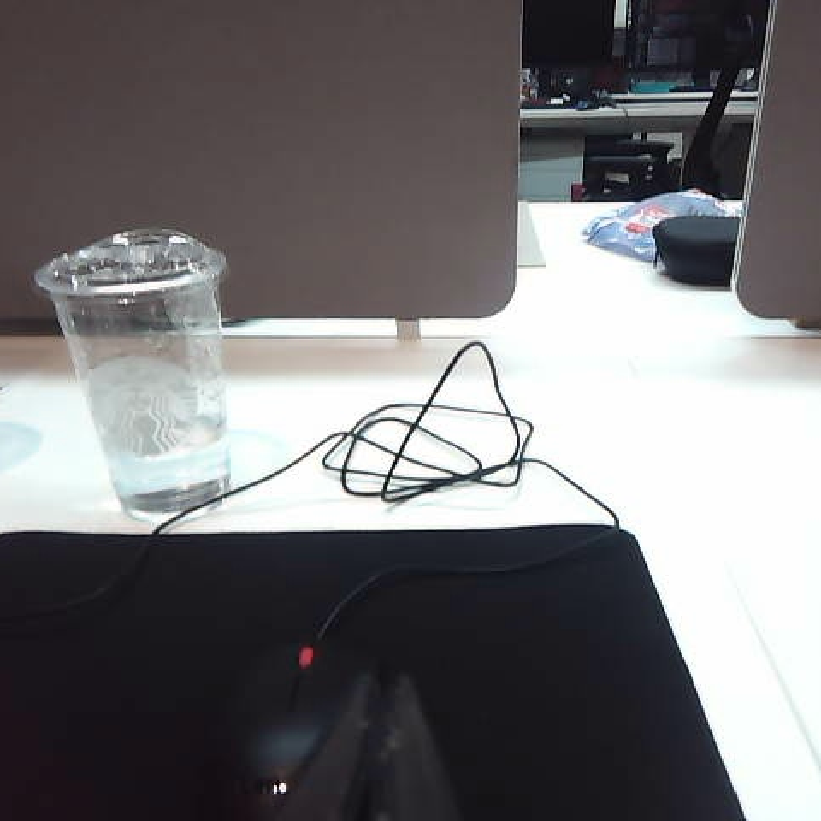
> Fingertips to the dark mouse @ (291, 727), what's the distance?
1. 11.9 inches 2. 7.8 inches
2. 7.8 inches
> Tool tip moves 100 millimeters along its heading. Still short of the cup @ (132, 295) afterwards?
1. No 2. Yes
2. Yes
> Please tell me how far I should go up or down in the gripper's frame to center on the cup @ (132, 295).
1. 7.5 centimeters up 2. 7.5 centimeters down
2. 7.5 centimeters down
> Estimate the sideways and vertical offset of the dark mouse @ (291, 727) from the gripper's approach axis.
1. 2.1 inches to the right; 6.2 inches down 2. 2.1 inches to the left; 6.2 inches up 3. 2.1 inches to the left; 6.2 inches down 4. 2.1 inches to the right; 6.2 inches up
3. 2.1 inches to the left; 6.2 inches down
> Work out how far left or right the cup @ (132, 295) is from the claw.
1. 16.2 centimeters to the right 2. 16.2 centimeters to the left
2. 16.2 centimeters to the left
